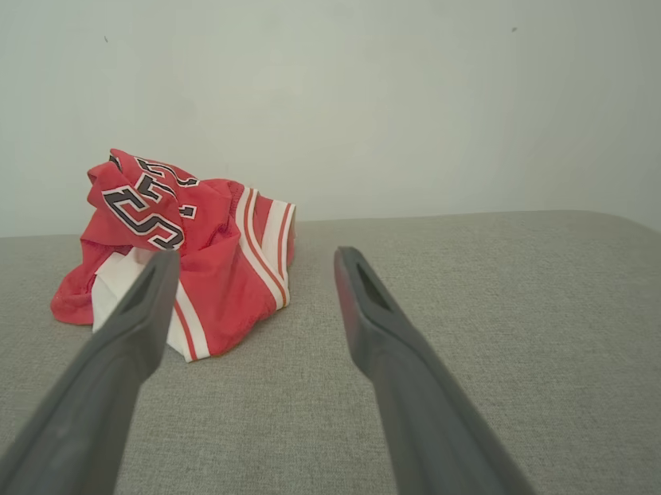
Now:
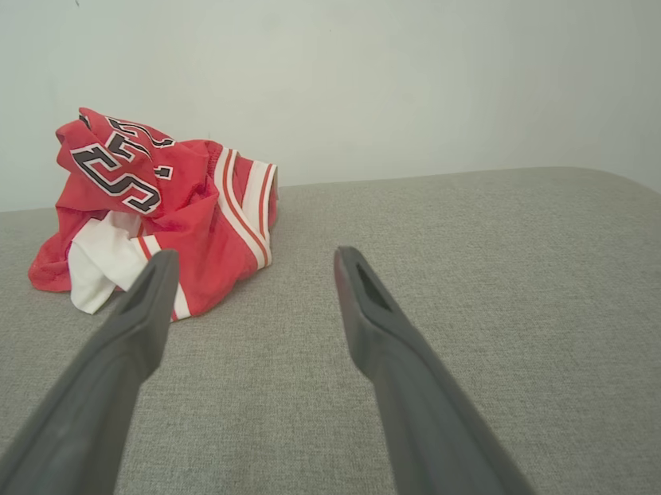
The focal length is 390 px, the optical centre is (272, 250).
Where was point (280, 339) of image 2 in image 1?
[299, 384]
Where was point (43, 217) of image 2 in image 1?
[64, 246]
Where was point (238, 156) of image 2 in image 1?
[258, 195]
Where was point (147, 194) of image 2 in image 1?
[172, 233]
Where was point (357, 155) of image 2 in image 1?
[372, 191]
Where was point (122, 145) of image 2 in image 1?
[150, 186]
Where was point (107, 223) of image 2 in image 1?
[131, 259]
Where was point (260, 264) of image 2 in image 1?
[279, 305]
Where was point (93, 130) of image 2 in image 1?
[124, 172]
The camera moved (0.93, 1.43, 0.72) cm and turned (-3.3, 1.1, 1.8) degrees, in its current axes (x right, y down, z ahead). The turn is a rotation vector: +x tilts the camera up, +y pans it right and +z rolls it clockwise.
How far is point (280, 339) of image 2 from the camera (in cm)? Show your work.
Same point in image 1: (299, 384)
Lens distortion: small
Corrected for the turn = (299, 384) rotated by (3.3, -1.1, -1.8) degrees = (295, 358)
Shift in y = 358 - 339 = 19 px
Pixels from centre = 358 - 250 = 108 px
Depth = (focal length * move down - pixels from centre * move ahead) / shift = (390 * 1.43 - 108 * 0.72) / 19 = (557.7 - 77.76) / 19 = 479.94 / 19 = 25.3 cm
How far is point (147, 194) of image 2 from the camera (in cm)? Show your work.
Same point in image 1: (172, 233)
Lens distortion: small
Corrected for the turn = (172, 233) rotated by (3.3, -1.1, -1.8) degrees = (163, 214)
Shift in y = 214 - 194 = 20 px
Pixels from centre = 214 - 250 = -36 px
Depth = (focal length * move down - pixels from centre * move ahead) / shift = (390 * 1.43 - (-36) * 0.72) / 20 = (557.7 - (-25.92)) / 20 = 583.62 / 20 = 29.2 cm
